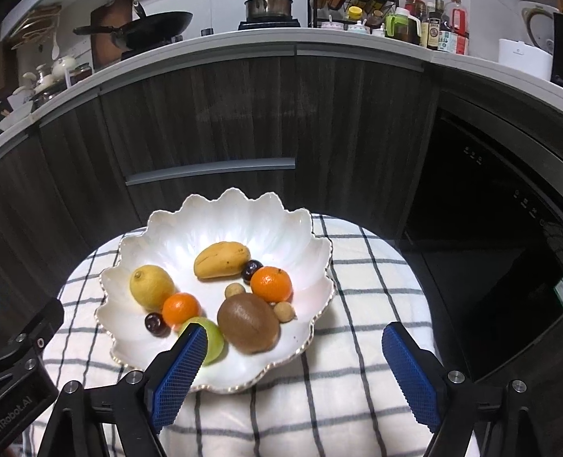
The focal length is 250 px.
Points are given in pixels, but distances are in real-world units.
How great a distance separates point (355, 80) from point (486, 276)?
587mm

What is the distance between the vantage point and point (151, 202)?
0.816 meters

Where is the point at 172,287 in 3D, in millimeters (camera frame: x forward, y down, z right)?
(281, 69, -134)

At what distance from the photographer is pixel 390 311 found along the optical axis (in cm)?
28.0

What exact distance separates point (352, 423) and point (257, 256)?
248 mm

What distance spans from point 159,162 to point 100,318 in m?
0.633

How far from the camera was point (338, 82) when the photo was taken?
22.81 inches

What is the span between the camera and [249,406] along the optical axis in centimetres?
20.3

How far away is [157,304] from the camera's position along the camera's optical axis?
0.852ft

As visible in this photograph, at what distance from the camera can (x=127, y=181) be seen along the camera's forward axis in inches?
29.75

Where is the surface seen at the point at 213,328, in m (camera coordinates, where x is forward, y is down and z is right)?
(0.231, 0.098, -0.070)

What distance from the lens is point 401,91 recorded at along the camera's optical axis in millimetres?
578

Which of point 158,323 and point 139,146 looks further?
point 139,146

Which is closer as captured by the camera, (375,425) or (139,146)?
(375,425)

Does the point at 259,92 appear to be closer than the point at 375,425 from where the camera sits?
No

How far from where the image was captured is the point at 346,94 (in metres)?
0.600

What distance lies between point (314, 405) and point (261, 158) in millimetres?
665

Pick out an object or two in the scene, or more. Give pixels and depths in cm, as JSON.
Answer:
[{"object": "kiwi", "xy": [248, 322], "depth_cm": 22.5}]
